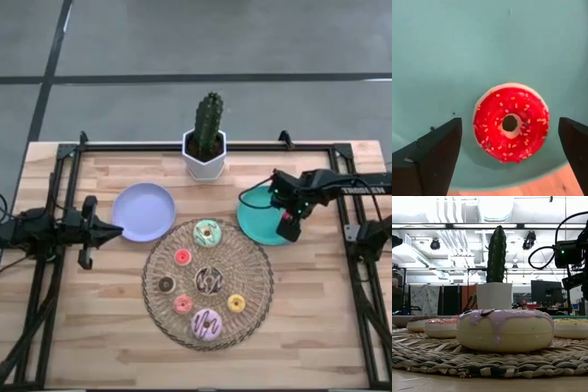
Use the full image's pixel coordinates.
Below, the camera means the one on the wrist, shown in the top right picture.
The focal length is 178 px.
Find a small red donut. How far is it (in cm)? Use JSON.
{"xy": [511, 129], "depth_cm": 11.1}
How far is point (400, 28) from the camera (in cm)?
10.8
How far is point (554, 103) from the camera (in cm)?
12.2
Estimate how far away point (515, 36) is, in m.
0.112
